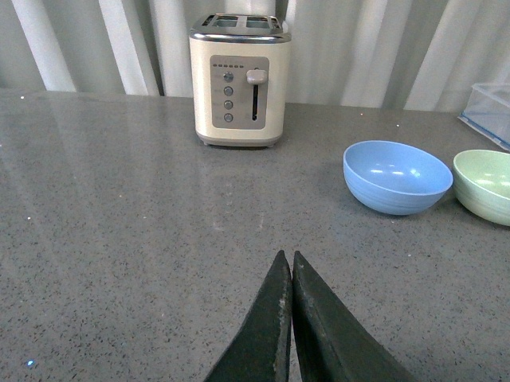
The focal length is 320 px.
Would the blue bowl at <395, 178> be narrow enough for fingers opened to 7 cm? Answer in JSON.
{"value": false}
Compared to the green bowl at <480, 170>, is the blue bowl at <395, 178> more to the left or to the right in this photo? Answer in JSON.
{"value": "left"}
